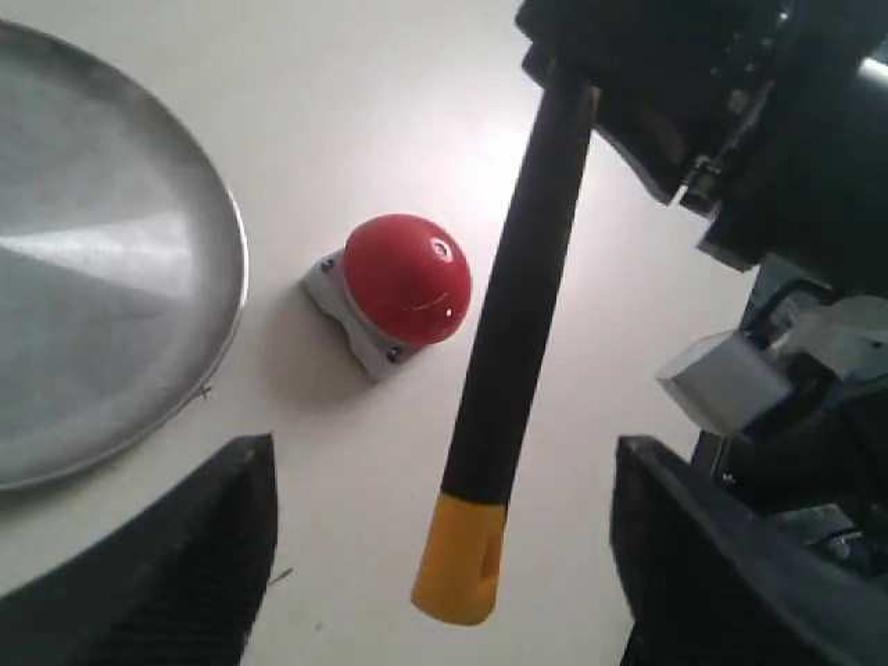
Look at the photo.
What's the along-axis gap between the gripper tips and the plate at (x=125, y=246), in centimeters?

26.5 centimeters

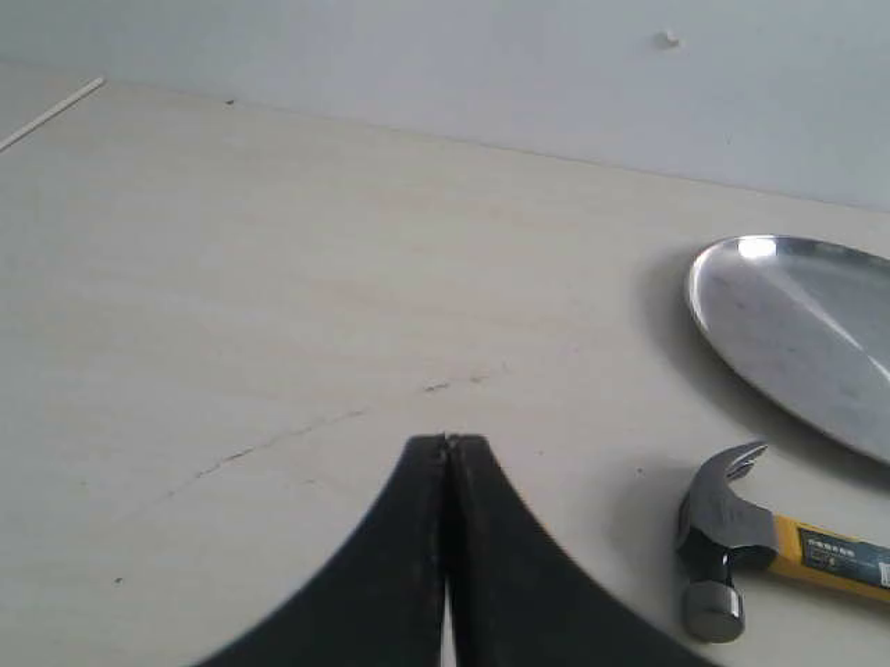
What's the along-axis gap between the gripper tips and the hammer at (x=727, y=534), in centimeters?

14.1 centimeters

